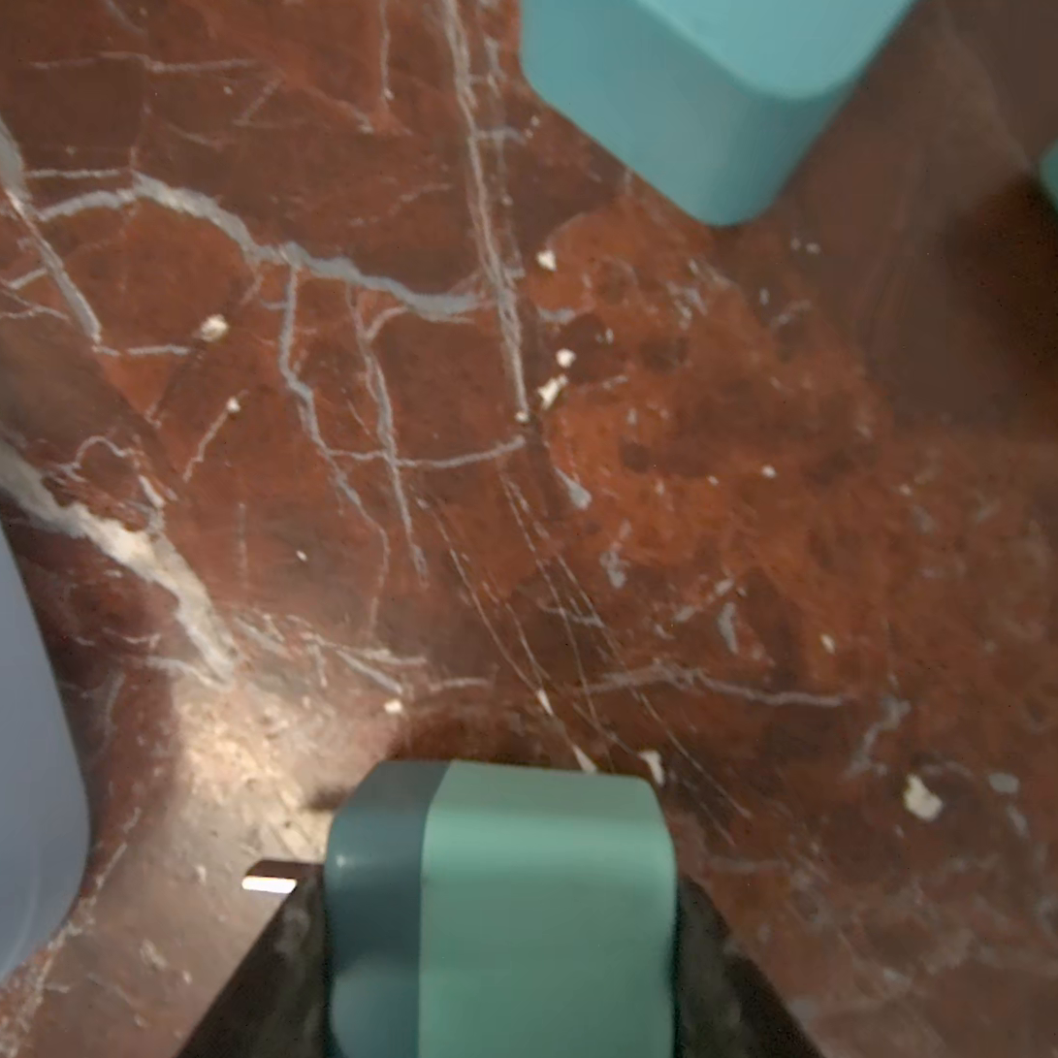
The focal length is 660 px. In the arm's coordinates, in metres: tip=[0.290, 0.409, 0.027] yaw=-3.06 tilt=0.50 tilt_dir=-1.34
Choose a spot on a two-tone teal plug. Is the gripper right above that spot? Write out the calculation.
Two-tone teal plug: pixel (538, 913)
Where the gripper would land: (478, 906)
Gap right in the picture ≈ 0.008 m
Gap up in the picture ≈ 0.005 m
Picture right, in the arm's axes = (cos(yaw), sin(yaw)) = (cos(-3.06), sin(-3.06)) = (-0.997, -0.082)
Picture up, in the arm's axes = (-sin(yaw), cos(yaw)) = (0.082, -0.997)
Move = gap right × picture right + gap up × picture up = 0.008 × (-0.997, -0.082) + 0.005 × (0.082, -0.997) = (-0.008, -0.006) m
Goal = tip + move = (0.290, 0.409) + (-0.008, -0.006) = (0.282, 0.403) m
Distance to move = √((-0.008)² + (-0.006)²) = 0.010 m
Lined up (within 0.02 m)? 0.010 < 0.02, so yes
